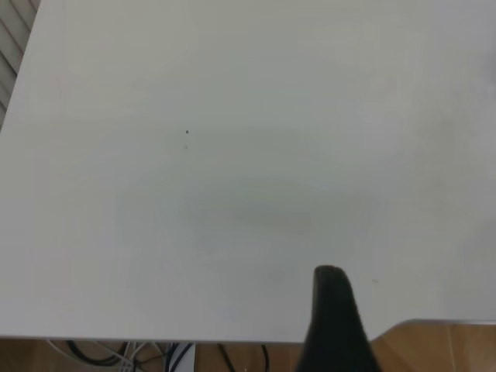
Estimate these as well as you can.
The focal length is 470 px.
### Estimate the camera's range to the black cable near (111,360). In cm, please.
133.8cm

